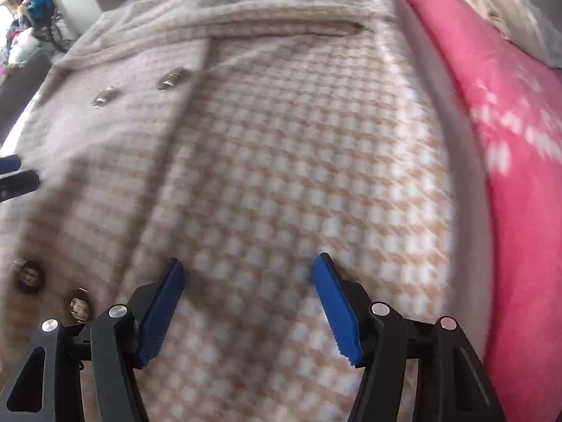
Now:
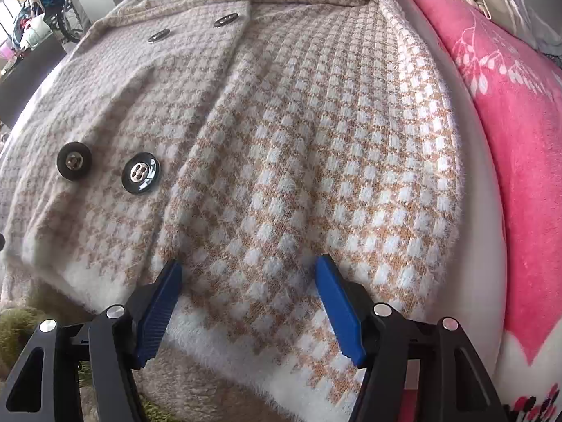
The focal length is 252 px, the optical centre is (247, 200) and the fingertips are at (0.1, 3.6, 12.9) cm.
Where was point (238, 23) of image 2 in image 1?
[183, 84]
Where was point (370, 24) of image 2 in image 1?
[362, 69]
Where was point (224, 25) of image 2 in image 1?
[166, 88]
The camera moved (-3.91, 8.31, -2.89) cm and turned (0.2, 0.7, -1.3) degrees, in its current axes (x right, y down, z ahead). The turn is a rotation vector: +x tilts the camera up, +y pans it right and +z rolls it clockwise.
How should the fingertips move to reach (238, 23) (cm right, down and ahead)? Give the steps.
Same point in image 1: (183, 84)
Lens distortion: too large to triangulate
Depth by eye ≈ 19.7 cm
Right of the camera ≈ -0.8 cm
Down from the camera ≈ -16.8 cm
Offset = (right, down, depth) - fingertips = (-0.8, -16.8, 19.7) - (0.1, 3.6, 12.9) = (-0.9, -20.4, 6.8) cm
If I closed now, would that point be between the fingertips? no
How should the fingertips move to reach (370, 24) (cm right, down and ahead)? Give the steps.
Same point in image 1: (362, 69)
Lens distortion: too large to triangulate
Depth by eye ≈ 18.7 cm
Right of the camera ≈ 12.6 cm
Down from the camera ≈ -17.8 cm
Offset = (right, down, depth) - fingertips = (12.6, -17.8, 18.7) - (0.1, 3.6, 12.9) = (12.5, -21.4, 5.8) cm
If I closed now, would that point be between the fingertips? no
